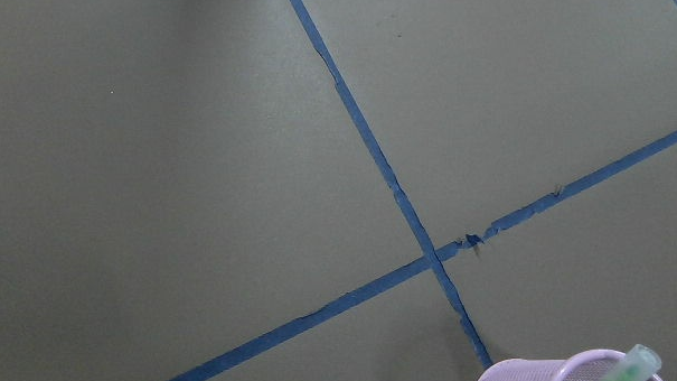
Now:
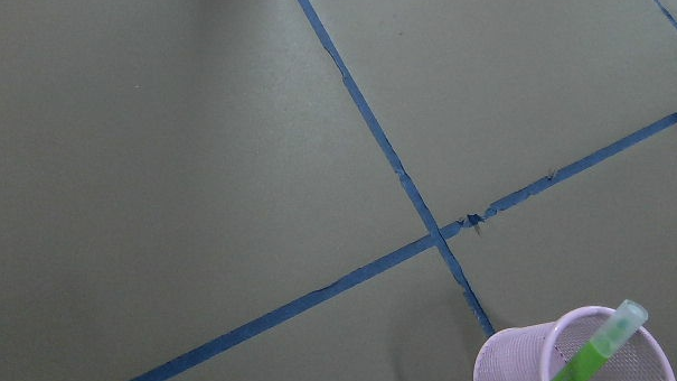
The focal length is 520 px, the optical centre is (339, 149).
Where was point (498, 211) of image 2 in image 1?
[499, 230]
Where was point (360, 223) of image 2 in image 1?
[350, 243]
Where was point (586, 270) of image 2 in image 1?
[593, 295]
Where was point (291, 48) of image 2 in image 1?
[280, 51]
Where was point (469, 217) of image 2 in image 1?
[468, 238]
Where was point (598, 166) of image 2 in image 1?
[608, 181]
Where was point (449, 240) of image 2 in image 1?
[445, 262]
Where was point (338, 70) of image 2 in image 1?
[330, 74]
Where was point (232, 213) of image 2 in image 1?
[211, 232]
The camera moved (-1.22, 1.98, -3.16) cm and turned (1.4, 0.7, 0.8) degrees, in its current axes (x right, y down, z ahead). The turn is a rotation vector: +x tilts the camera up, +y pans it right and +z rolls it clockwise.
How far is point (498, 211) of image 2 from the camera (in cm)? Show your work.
Match in image 1: (499, 230)
Lens distortion: small
Without the rotation = (499, 230) rotated by (-1.4, -0.7, -0.8) degrees = (494, 241)
Shift in y = 241 - 211 = 30 px
Pixels from centre = 241 - 149 = 92 px
Depth = (focal length * move down - pixels from centre * move ahead) / shift = (520 * 1.98 - 92 * (-3.16)) / 30 = (1029.6 - (-290.72)) / 30 = 1320.32 / 30 = 44.0 cm
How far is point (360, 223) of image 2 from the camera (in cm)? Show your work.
Match in image 1: (350, 243)
Lens distortion: small
Without the rotation = (350, 243) rotated by (-1.4, -0.7, -0.8) degrees = (345, 256)
Shift in y = 256 - 223 = 33 px
Pixels from centre = 256 - 149 = 107 px
Depth = (focal length * move down - pixels from centre * move ahead) / shift = (520 * 1.98 - 107 * (-3.16)) / 33 = (1029.6 - (-338.12)) / 33 = 1367.72 / 33 = 41.4 cm
